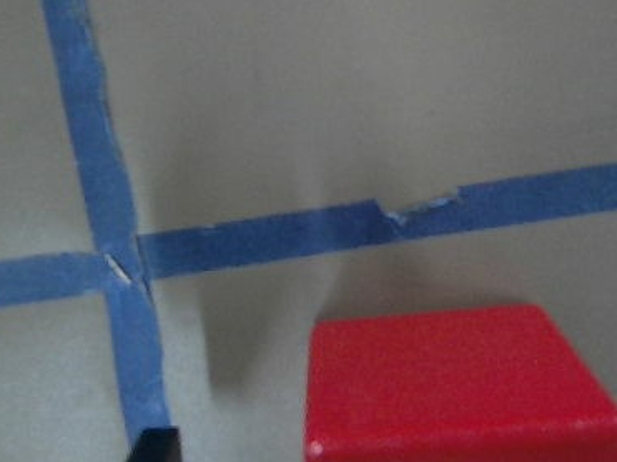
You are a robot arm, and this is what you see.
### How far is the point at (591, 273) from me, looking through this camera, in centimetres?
15.9 centimetres

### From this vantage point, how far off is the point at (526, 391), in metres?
0.126 metres

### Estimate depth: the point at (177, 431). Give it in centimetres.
15.2 centimetres

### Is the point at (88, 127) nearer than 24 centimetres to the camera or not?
yes

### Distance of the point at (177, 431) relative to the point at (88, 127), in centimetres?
6.2 centimetres

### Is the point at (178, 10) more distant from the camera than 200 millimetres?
no

